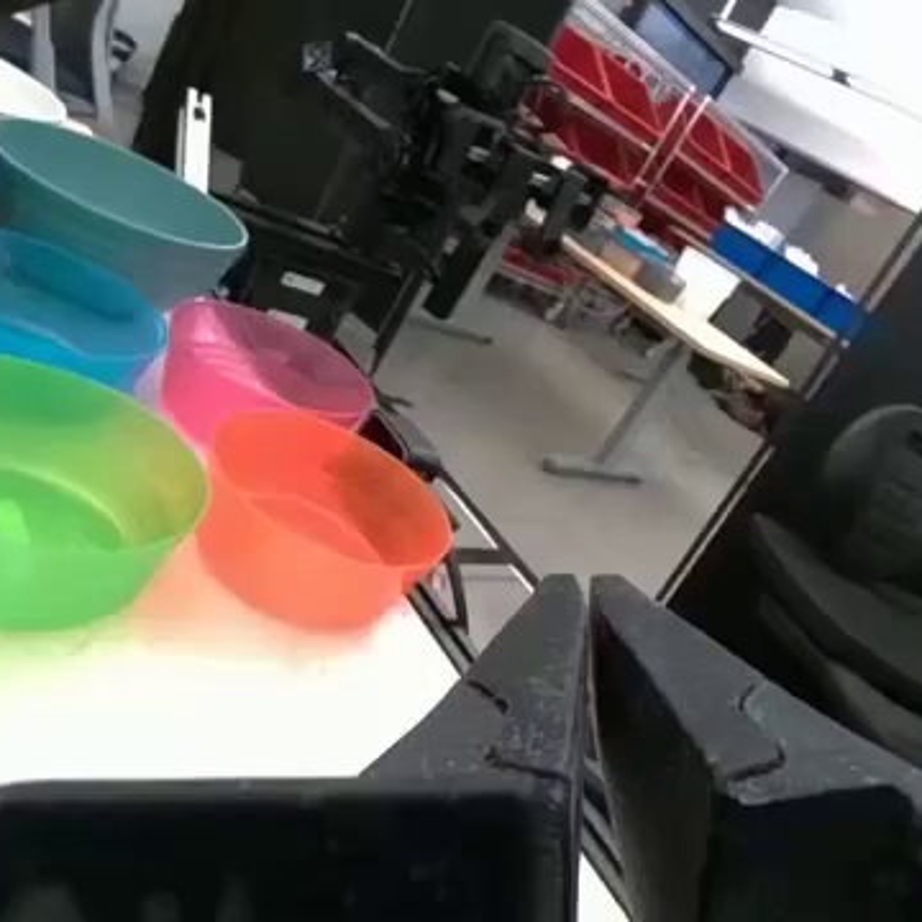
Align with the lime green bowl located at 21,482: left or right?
Left.
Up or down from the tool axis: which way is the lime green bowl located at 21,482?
Down.
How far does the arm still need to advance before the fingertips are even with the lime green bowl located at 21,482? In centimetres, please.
23.2 centimetres.
